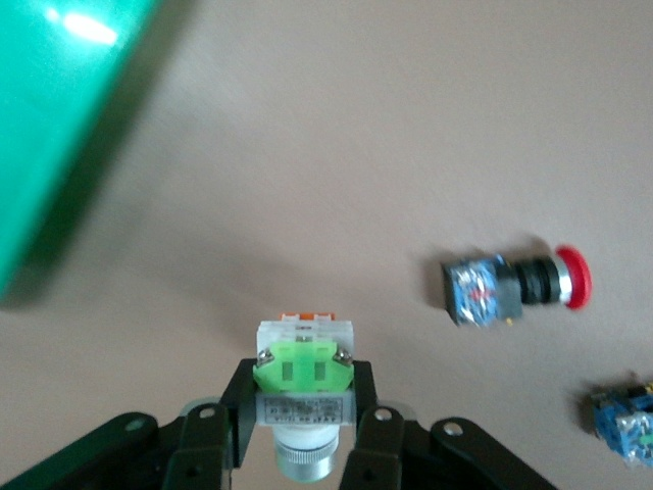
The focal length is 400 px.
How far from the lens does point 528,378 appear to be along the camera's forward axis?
260mm

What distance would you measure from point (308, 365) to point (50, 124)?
22.4cm

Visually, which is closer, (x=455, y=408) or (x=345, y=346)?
(x=345, y=346)

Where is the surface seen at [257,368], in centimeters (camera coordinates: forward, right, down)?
(14.4, -2.6, 4.3)

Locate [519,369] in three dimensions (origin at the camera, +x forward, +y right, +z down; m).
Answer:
(0.259, 0.125, 0.079)

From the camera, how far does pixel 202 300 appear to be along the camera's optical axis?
0.841ft

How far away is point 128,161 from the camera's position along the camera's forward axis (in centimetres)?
24.4

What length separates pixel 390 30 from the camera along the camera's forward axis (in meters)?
0.231

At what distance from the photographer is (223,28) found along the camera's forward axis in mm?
232

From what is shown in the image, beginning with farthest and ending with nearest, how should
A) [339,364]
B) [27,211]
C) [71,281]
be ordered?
[71,281] → [27,211] → [339,364]

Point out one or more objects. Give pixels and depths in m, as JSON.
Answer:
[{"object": "whitish-grey green button", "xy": [303, 373], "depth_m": 0.144}]

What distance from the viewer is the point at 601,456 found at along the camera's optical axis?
0.267m

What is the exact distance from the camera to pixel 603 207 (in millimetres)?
244

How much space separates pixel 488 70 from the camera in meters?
0.234

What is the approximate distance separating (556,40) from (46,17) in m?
0.301

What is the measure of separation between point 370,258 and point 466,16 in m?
0.154

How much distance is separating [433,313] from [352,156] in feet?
0.368
